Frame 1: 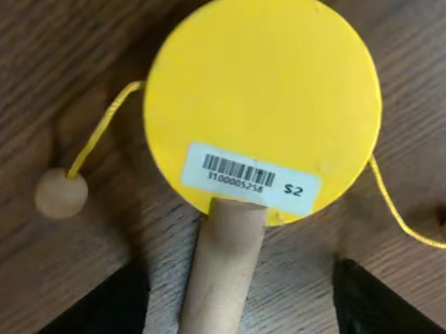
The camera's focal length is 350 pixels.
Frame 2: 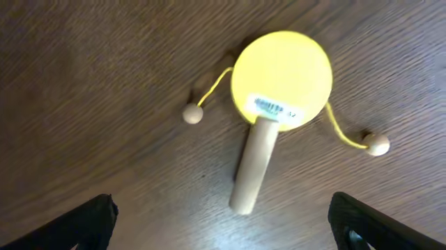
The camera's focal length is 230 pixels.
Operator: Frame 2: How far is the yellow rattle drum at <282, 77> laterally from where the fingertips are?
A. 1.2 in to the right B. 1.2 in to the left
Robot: A.
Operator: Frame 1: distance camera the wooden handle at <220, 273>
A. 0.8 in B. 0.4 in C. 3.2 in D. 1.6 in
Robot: C.
